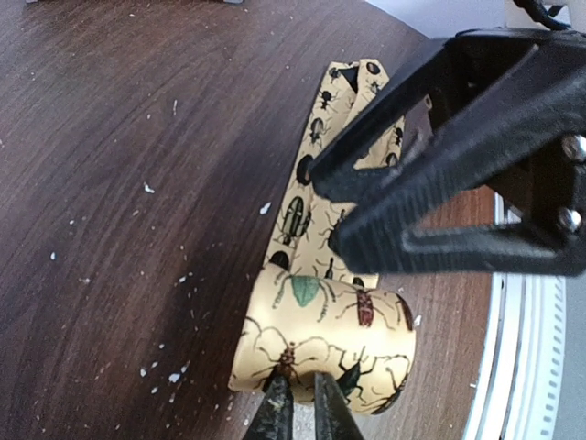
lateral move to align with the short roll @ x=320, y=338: 0.5 cm to the right
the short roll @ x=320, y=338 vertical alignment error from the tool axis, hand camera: 2.0 cm up
